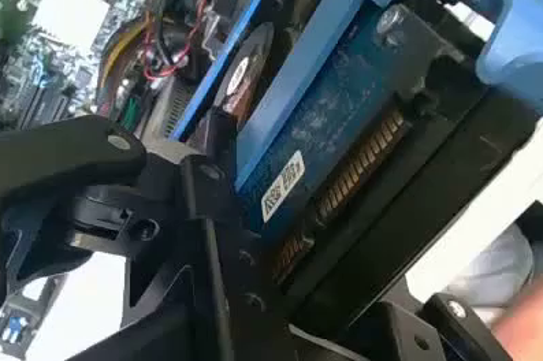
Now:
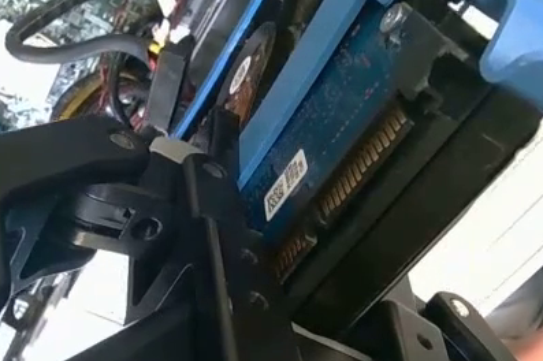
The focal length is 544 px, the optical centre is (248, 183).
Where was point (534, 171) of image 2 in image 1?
hidden
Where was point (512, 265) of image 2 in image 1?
[497, 210]
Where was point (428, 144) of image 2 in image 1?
on the gripper
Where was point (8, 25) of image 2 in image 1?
out of view
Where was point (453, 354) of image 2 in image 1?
on the gripper
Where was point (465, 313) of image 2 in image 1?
on the gripper
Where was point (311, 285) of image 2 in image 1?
on the gripper
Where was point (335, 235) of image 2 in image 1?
on the gripper
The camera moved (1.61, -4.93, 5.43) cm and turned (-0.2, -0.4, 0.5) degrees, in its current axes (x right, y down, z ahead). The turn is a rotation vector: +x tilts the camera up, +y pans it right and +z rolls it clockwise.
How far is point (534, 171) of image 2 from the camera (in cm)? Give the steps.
In image 1: hidden, so can't triangulate
Depth ~ 41.7 cm
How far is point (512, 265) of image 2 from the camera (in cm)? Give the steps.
In image 1: (497, 210)
Lens distortion: small
Without the rotation = (497, 210) rotated by (0.2, 0.4, -0.5) degrees = (502, 206)
Parallax in y = 206 - 265 = -59 px
Pixels from centre = 206 - 183 = 23 px
Depth = (focal length * move down - pixels from centre * move ahead) / parallax = (544 * (-4.93) - 23 * 5.43) / (-59) = (-2681.92 - 124.89) / (-59) = -2806.81 / (-59) = 47.6 cm
